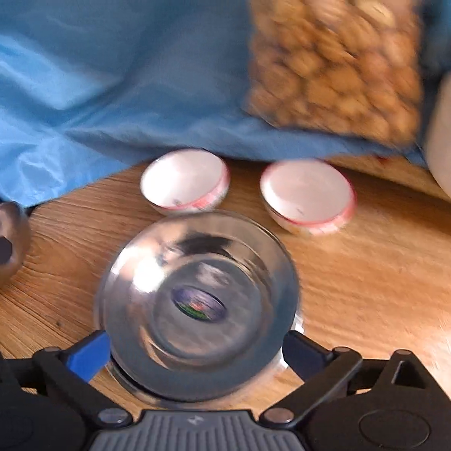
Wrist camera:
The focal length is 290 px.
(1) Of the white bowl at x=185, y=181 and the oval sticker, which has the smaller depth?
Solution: That's the oval sticker.
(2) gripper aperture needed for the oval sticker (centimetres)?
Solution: Approximately 2.4 cm.
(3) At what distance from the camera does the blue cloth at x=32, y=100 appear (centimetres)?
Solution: It's roughly 26.7 cm from the lens.
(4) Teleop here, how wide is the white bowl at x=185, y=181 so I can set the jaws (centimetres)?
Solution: I'd say 8.9 cm.
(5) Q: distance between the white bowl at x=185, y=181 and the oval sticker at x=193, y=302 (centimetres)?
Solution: That's roughly 12.9 cm.
